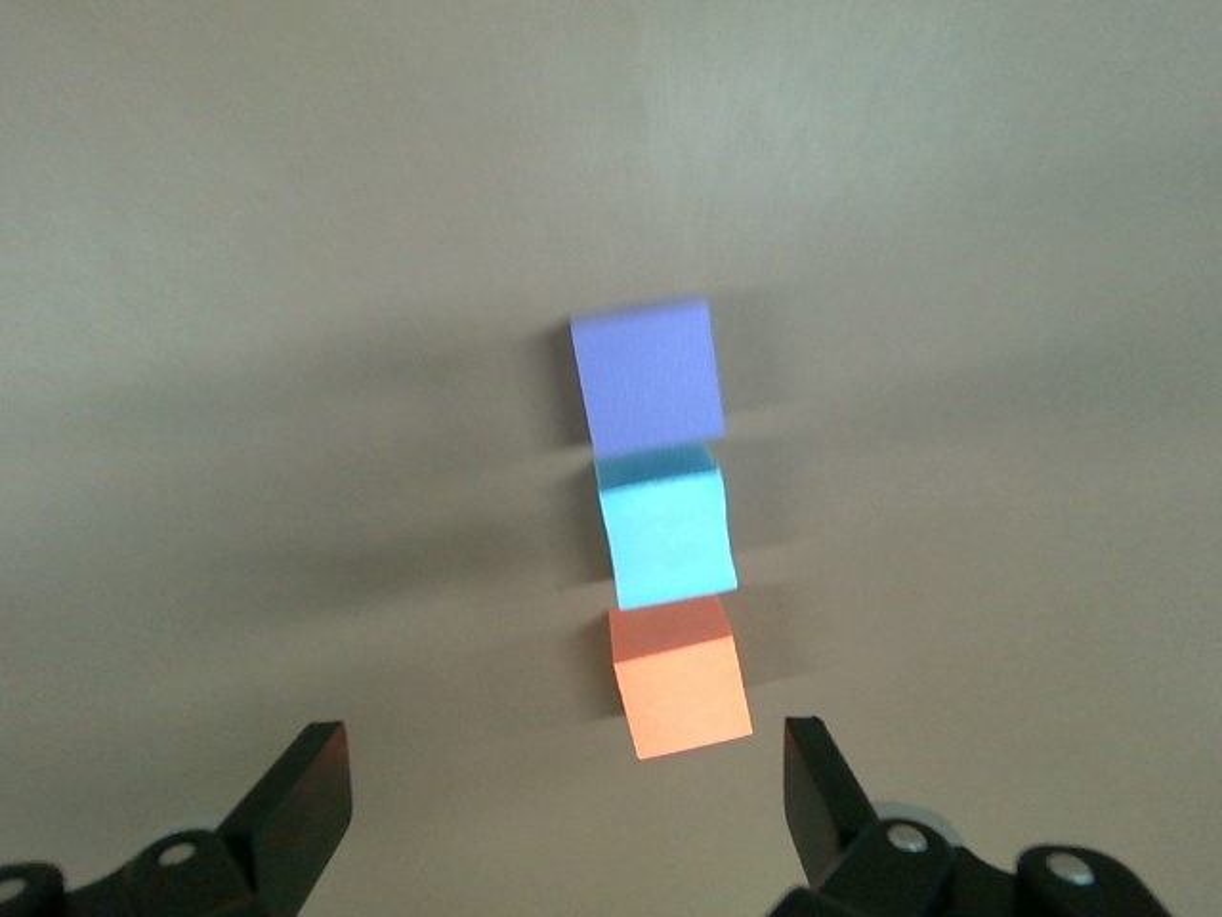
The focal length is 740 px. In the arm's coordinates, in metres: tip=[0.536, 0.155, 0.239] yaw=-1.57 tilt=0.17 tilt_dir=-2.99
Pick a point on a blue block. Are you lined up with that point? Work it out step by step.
Blue block: pixel (663, 497)
Where the gripper would land: (578, 447)
Offset right in the picture ≈ 0.040 m
Offset up in the picture ≈ -0.013 m
Picture right, in the arm's axes = (cos(yaw), sin(yaw)) = (cos(-1.57), sin(-1.57)) = (0.001, -1.000)
Picture up, in the arm's axes = (-sin(yaw), cos(yaw)) = (1.000, 0.001)
Move = offset right * picture right + offset up * picture up = 0.040 * (0.001, -1.000) + (-0.013) * (1.000, 0.001) = (-0.013, -0.040) m
Target = tip + move = (0.536, 0.155) + (-0.013, -0.040) = (0.523, 0.115) m
Distance to move = sqrt((-0.013)^2 + (-0.040)^2) = 0.042 m
Lined up (within 0.02 m)? 0.042 >= 0.02, so no
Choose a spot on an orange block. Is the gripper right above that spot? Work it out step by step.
Orange block: pixel (676, 658)
Where the gripper would land: (578, 447)
Offset right in the picture ≈ 0.047 m
Offset up in the picture ≈ -0.097 m
Picture right, in the arm's axes = (cos(yaw), sin(yaw)) = (cos(-1.57), sin(-1.57)) = (0.001, -1.000)
Picture up, in the arm's axes = (-sin(yaw), cos(yaw)) = (1.000, 0.001)
Move = offset right * picture right + offset up * picture up = 0.047 * (0.001, -1.000) + (-0.097) * (1.000, 0.001) = (-0.097, -0.047) m
Target = tip + move = (0.536, 0.155) + (-0.097, -0.047) = (0.439, 0.108) m
Distance to move = sqrt((-0.097)^2 + (-0.047)^2) = 0.108 m
Lined up (within 0.02 m)? 0.108 >= 0.02, so no
